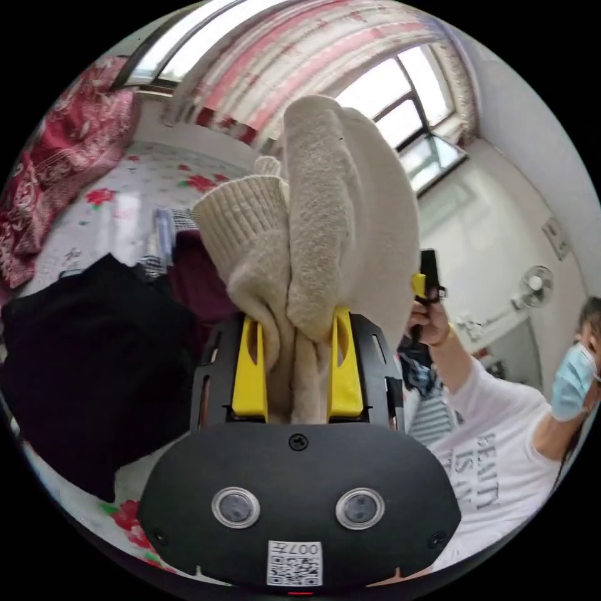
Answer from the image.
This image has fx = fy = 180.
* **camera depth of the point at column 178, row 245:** 22cm
